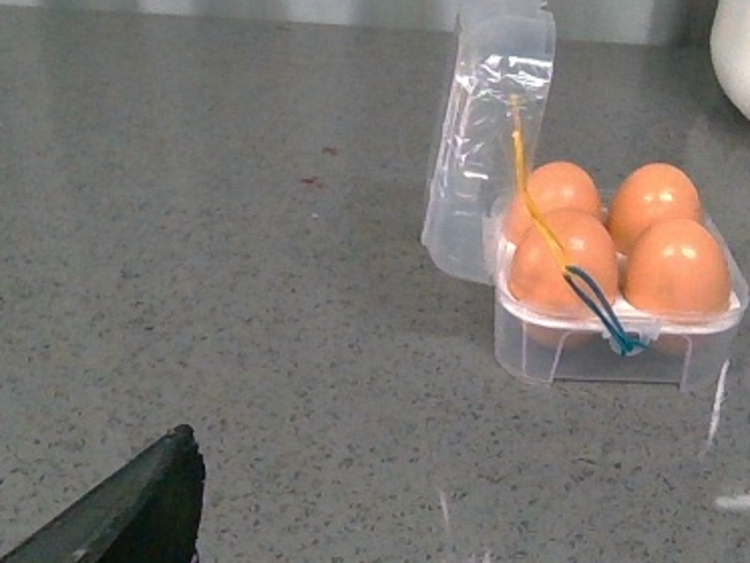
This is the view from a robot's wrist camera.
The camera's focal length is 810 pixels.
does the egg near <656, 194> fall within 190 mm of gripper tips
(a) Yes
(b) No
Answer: (b)
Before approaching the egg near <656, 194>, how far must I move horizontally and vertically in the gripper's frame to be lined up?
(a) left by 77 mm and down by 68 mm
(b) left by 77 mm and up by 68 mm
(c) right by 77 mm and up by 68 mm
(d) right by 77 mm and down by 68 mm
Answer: (d)
